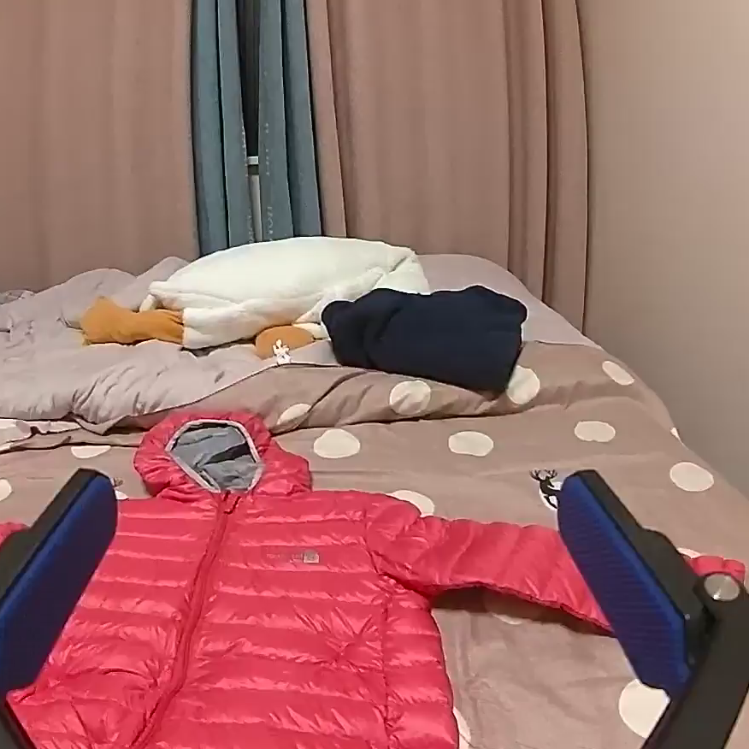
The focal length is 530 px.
- What is the true length of the navy garment at column 427, row 335, not its size in pixels? [centimeters]
- 33 cm
- How much distance separates the camera from the navy garment at column 427, row 335? [centimeters]
- 85 cm
- Which of the white plush toy at column 282, row 288 and the polka-dot bed cover at column 556, row 673 is at the greater distance from the camera?
- the white plush toy
